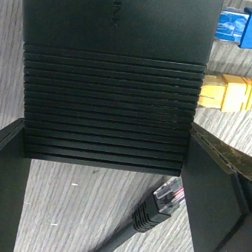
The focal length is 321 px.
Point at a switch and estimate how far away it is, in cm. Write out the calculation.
Position in the image: (121, 18)
Edge pixels: (24, 40), (212, 41)
Size in the image = √((212 − 24)² + (41 − 40)²) = 188 px
Real size ≈ 6.4 cm
Distance from the camera = focal length × real size ÷ size in the image = 321 × 6.4 ÷ 188 = 10.9 cm
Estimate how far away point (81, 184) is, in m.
0.175
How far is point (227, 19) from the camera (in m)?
0.114
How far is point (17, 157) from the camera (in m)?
0.122
